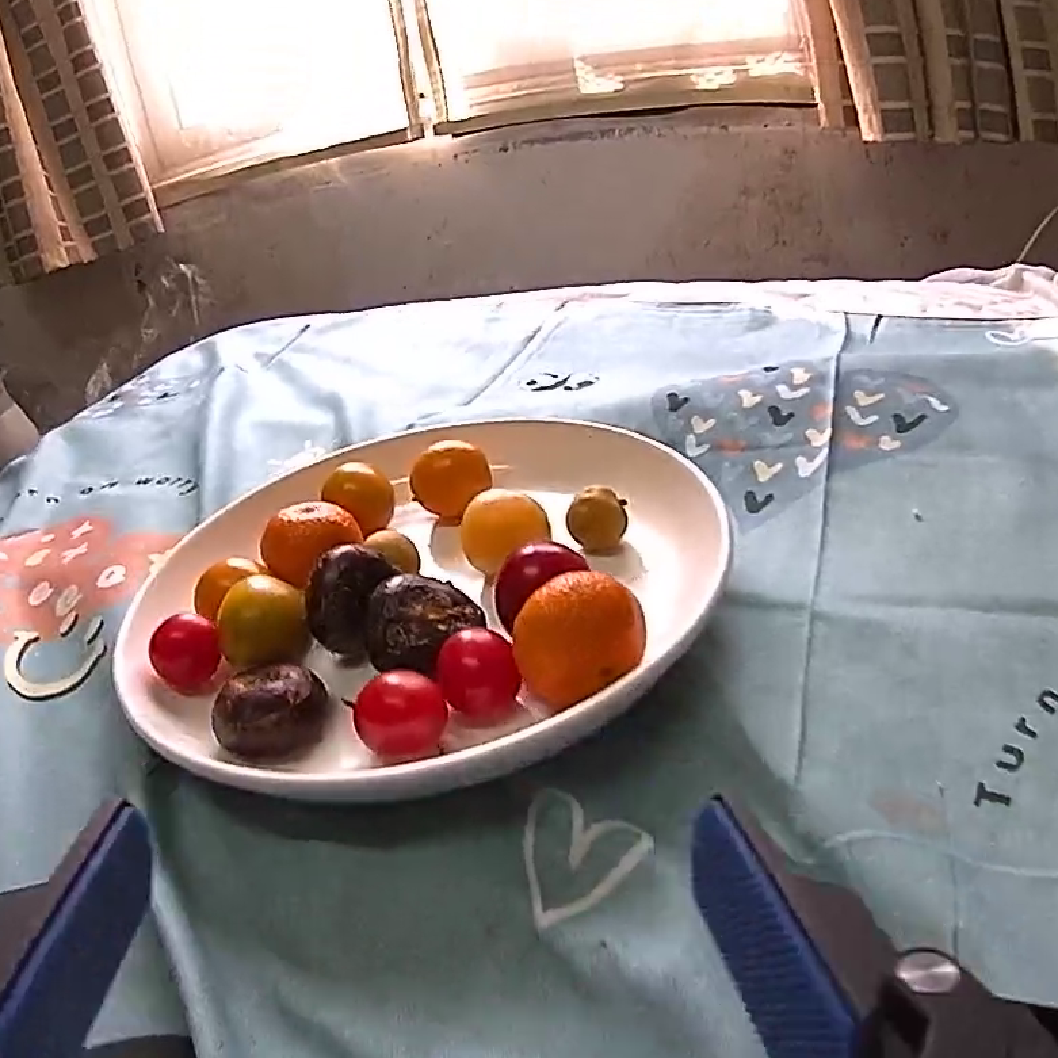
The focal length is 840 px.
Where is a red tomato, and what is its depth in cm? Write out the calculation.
Pixel: (480, 678)
Edge pixels: (462, 630), (492, 718)
Size in the image = √((492 - 462)² + (718 - 630)²) = 93 px
Physical size ≈ 3.2 cm
Depth = focal length × physical size / size in the image = 840 × 3.2 / 93 = 28.9 cm
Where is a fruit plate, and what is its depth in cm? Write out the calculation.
Pixel: (676, 556)
Edge pixels: (117, 691), (730, 534)
Size in the image = √((730 - 117)² + (691 - 534)²) = 633 px
Physical size ≈ 24.4 cm
Depth = focal length × physical size / size in the image = 840 × 24.4 / 633 = 32.4 cm
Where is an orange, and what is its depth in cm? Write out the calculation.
Pixel: (577, 629)
Edge pixels: (519, 669), (635, 597)
Size in the image = √((635 - 519)² + (669 - 597)²) = 137 px
Physical size ≈ 4.4 cm
Depth = focal length × physical size / size in the image = 840 × 4.4 / 137 = 27.0 cm
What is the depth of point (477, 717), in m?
0.28
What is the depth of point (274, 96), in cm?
111.7
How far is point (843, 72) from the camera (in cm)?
76.3
